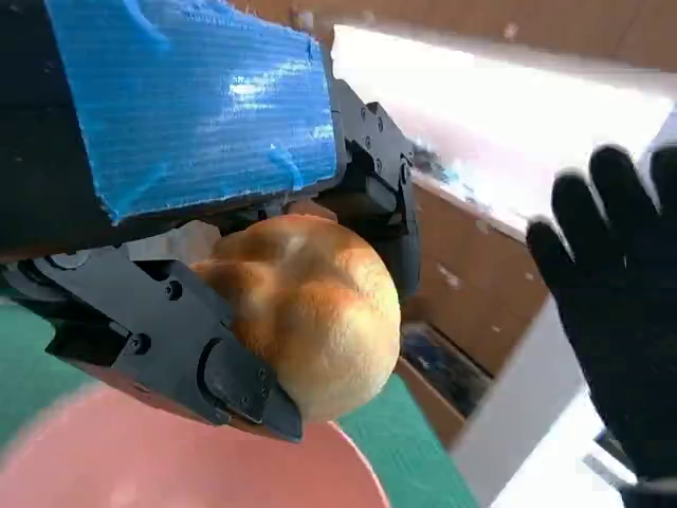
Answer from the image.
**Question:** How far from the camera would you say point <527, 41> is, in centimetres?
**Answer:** 170.0 centimetres or so.

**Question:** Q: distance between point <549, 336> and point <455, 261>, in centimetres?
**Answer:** The distance is about 104.3 centimetres.

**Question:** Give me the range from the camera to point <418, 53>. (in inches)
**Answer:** It's about 91.2 inches away.

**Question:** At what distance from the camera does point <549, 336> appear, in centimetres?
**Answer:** Somewhere near 83.9 centimetres.

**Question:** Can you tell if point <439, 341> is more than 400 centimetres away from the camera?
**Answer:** nope

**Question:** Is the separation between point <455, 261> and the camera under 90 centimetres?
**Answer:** nope

